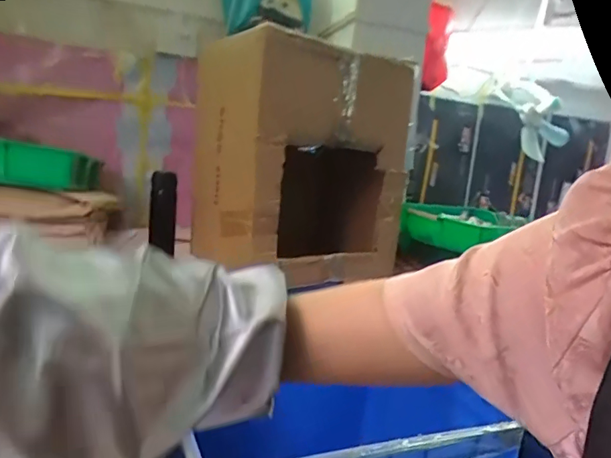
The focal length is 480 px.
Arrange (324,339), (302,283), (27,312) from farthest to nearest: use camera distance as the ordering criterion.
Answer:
(302,283) > (324,339) > (27,312)

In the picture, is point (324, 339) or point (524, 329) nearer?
point (524, 329)

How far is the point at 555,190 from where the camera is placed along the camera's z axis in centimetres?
214.1

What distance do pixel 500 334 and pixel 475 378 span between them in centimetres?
3.1

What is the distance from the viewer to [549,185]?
2142 mm

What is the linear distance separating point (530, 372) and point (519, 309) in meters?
0.035

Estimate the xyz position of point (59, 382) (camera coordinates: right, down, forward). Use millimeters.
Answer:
(-104, 65, 203)

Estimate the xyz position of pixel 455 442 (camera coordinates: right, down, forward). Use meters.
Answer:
(0.245, 0.347, 0.778)

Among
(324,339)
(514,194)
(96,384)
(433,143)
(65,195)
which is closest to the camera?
(96,384)

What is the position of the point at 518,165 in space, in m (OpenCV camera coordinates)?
(0.929, -0.278, 2.081)

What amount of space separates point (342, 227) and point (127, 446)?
921 millimetres

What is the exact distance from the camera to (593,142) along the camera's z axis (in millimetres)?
2173

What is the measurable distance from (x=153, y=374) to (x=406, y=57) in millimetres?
1114

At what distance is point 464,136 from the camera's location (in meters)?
1.934

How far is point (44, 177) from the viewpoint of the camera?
1019 millimetres

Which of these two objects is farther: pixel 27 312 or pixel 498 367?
pixel 498 367

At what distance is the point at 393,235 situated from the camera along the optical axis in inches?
48.58

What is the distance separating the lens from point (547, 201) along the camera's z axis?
212.3 cm

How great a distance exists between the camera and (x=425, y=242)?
4.500 ft

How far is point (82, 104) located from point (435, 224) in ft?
3.775

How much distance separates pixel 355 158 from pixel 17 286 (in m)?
0.970

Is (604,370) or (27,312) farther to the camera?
(604,370)

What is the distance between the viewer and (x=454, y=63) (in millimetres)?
1716
